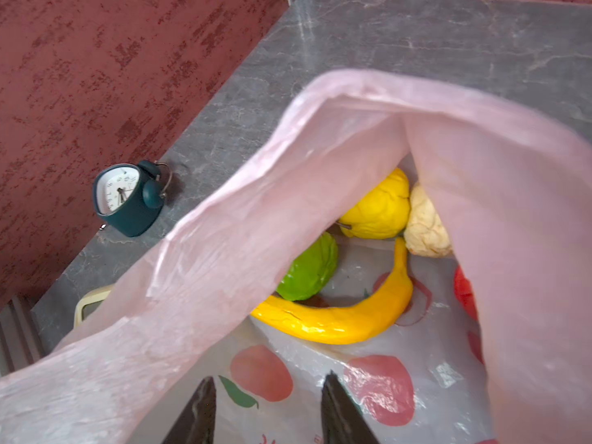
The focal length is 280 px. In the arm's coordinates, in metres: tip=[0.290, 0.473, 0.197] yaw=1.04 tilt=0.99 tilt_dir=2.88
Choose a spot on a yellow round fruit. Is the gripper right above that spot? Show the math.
Yellow round fruit: at (376, 219)
Going straight down, the gripper lands at: (337, 389)
Offset right in the image ≈ 0.056 m
Offset up in the image ≈ 0.123 m
Image right, in the arm's axes = (cos(yaw), sin(yaw)) = (cos(1.04), sin(1.04)) = (0.506, 0.862)
Image up, in the arm's axes = (-sin(yaw), cos(yaw)) = (-0.862, 0.506)
Move = offset right · image right + offset up · image up = 0.056 · (0.506, 0.862) + 0.123 · (-0.862, 0.506) = (-0.078, 0.111) m
New position = tip + move = (0.290, 0.473) + (-0.078, 0.111) = (0.212, 0.584) m
Distance to move = √((-0.078)² + 0.111²) = 0.136 m
Lined up (within 0.02 m)? 0.136 ≥ 0.02, so no
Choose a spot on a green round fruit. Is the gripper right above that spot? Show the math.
Green round fruit: at (311, 270)
Going straight down, the gripper lands at: (337, 389)
Offset right in the image ≈ -0.005 m
Offset up in the image ≈ 0.089 m
Image right, in the arm's axes = (cos(yaw), sin(yaw)) = (cos(1.04), sin(1.04)) = (0.506, 0.862)
Image up, in the arm's axes = (-sin(yaw), cos(yaw)) = (-0.862, 0.506)
Move = offset right · image right + offset up · image up = -0.005 · (0.506, 0.862) + 0.089 · (-0.862, 0.506) = (-0.079, 0.041) m
New position = tip + move = (0.290, 0.473) + (-0.079, 0.041) = (0.211, 0.514) m
Distance to move = √((-0.079)² + 0.041²) = 0.089 m
Lined up (within 0.02 m)? 0.089 ≥ 0.02, so no
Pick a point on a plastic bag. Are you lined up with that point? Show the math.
Plastic bag: at (86, 394)
Going straight down, the gripper lands at: (337, 389)
Offset right in the image ≈ -0.066 m
Offset up in the image ≈ 0.000 m
Image right, in the arm's axes = (cos(yaw), sin(yaw)) = (cos(1.04), sin(1.04)) = (0.506, 0.862)
Image up, in the arm's axes = (-sin(yaw), cos(yaw)) = (-0.862, 0.506)
Move = offset right · image right + offset up · image up = -0.066 · (0.506, 0.862) + 0.000 · (-0.862, 0.506) = (-0.033, -0.057) m
New position = tip + move = (0.290, 0.473) + (-0.033, -0.057) = (0.257, 0.416) m
Distance to move = √((-0.033)² + (-0.057)²) = 0.066 m
Lined up (within 0.02 m)? 0.066 ≥ 0.02, so no
